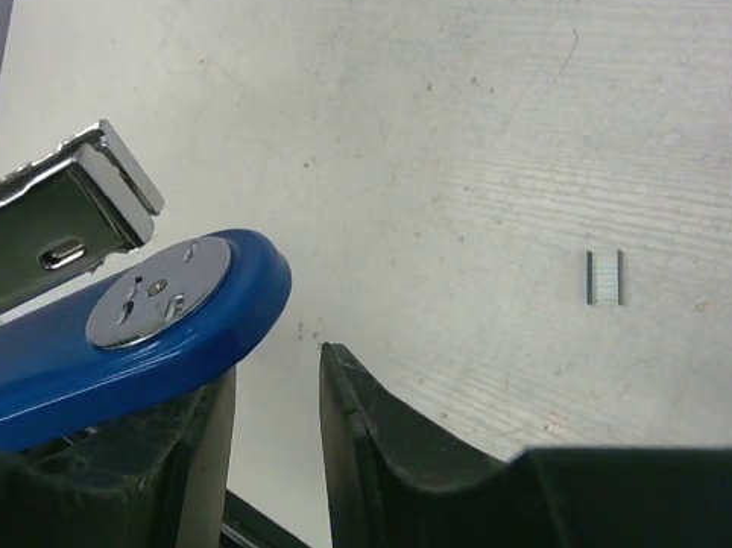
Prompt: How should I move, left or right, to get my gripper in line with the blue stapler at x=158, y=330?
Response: left

